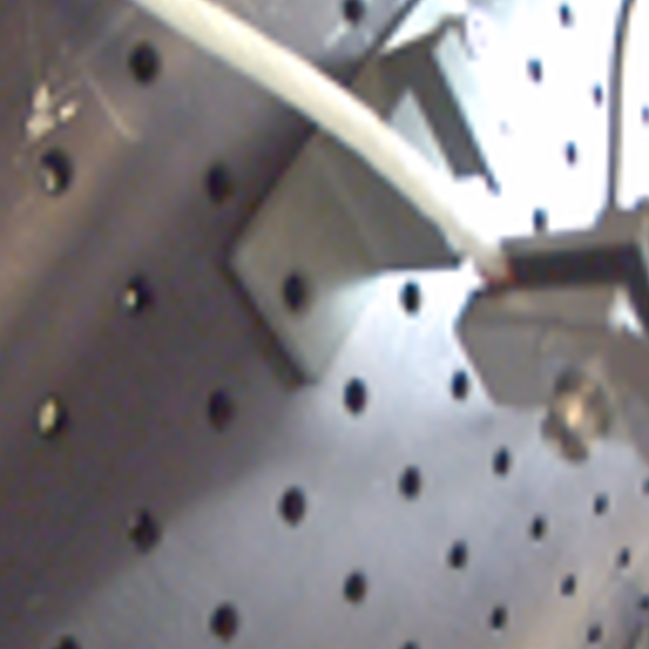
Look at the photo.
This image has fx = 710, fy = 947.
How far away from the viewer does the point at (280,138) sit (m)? 0.152
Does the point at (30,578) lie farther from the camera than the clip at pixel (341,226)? No
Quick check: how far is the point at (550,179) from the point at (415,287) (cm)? 6.1
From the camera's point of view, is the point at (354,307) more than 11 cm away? Yes
